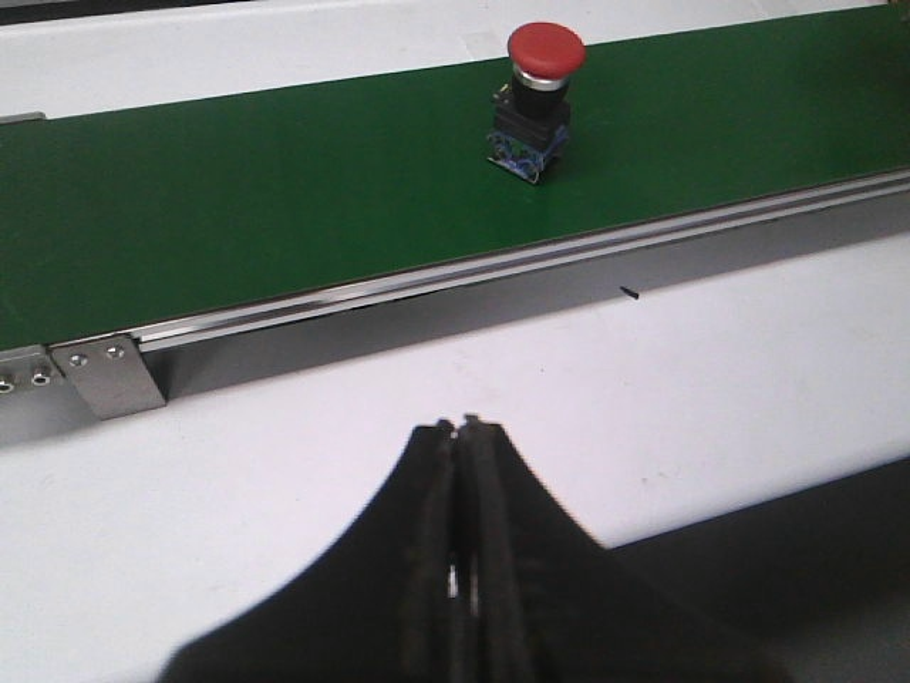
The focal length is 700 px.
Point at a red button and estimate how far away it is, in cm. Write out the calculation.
Location: (545, 50)
Edges: (509, 51), (585, 51)
Apparent span = 585 − 509 = 76 px
Physical span ≈ 3.6 cm
Distance = focal length × physical span / apparent span = 700 × 3.6 / 76 = 33.2 cm
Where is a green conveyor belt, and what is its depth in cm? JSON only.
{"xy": [162, 212], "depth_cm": 35.5}
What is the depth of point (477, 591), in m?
0.088
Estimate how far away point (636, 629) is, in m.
0.062
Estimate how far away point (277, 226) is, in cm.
35.5
